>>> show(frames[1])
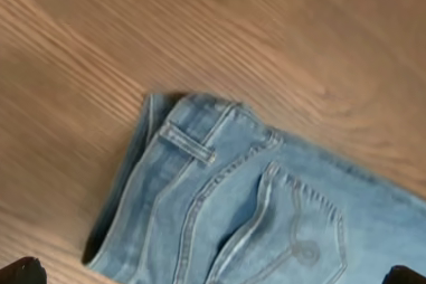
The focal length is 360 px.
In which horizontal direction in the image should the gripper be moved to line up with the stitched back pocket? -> Right
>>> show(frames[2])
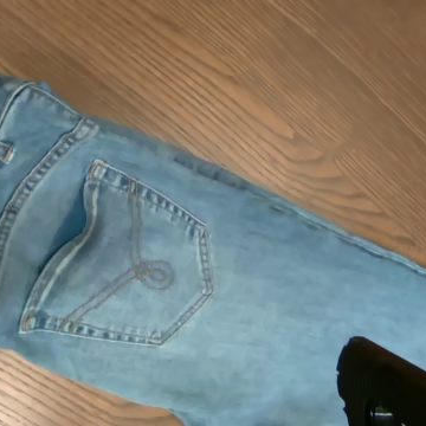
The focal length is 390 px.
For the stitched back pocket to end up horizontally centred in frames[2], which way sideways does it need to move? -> Right
